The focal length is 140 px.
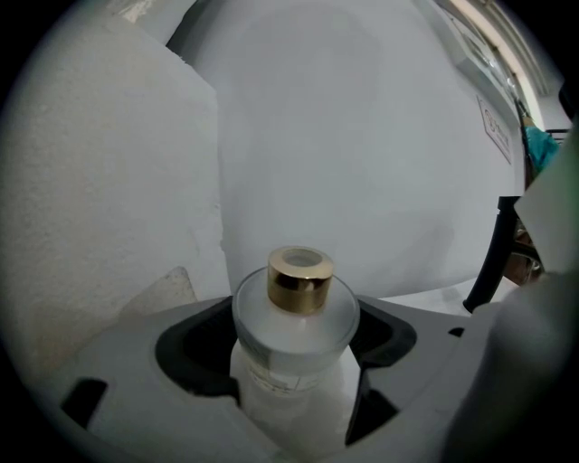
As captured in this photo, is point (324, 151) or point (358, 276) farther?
point (358, 276)

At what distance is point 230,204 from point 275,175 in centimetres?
6.8

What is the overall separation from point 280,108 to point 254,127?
3.8 cm

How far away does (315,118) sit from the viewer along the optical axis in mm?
134

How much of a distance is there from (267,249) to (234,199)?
0.254 ft

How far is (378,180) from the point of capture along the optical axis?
14.9cm

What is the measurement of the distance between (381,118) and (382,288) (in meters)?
0.253

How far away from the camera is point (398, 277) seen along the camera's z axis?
187mm

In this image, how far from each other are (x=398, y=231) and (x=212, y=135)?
259 mm

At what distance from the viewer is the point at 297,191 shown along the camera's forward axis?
158 millimetres

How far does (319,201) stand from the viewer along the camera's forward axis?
0.526ft

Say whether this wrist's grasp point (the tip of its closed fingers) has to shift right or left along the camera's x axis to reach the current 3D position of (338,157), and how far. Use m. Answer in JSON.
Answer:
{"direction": "right", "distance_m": 0.050}

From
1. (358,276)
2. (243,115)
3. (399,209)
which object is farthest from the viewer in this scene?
(358,276)

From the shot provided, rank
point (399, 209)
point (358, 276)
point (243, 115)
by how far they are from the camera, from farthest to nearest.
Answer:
point (358, 276) > point (399, 209) > point (243, 115)

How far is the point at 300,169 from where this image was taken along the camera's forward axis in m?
0.151

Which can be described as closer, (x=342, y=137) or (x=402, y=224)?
(x=342, y=137)

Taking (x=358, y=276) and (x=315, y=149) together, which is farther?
(x=358, y=276)

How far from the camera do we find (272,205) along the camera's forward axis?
6.46 inches

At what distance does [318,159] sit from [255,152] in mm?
75

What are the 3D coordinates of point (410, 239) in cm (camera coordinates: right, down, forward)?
(18.3, 1.3, 16.8)

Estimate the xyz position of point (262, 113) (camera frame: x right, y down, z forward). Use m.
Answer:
(-0.032, -0.141, 0.133)

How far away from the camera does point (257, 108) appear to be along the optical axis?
0.131 m

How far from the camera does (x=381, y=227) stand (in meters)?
0.166

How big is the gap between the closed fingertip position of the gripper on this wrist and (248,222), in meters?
0.107

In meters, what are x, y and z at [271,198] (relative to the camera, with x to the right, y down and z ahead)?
(-0.021, -0.039, 0.161)

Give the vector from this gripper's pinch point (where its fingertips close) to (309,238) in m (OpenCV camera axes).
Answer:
(0.018, -0.043, 0.065)
